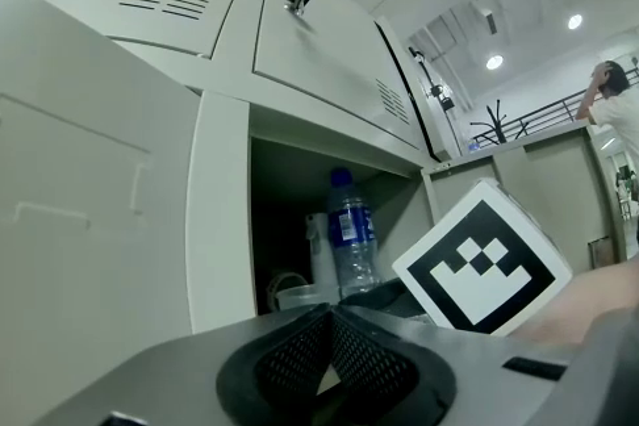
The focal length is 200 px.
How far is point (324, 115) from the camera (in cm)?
15.8
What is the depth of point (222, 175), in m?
0.093
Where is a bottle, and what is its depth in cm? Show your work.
Pixel: (350, 216)
Edge pixels: (329, 235), (373, 226)
Span in pixels = sqrt((373 - 329)**2 + (235 - 226)**2) = 45 px
Actual span ~ 6.1 cm
Distance = focal length * actual span / span in pixels = 200 * 6.1 / 45 = 27.1 cm
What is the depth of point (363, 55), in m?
0.258
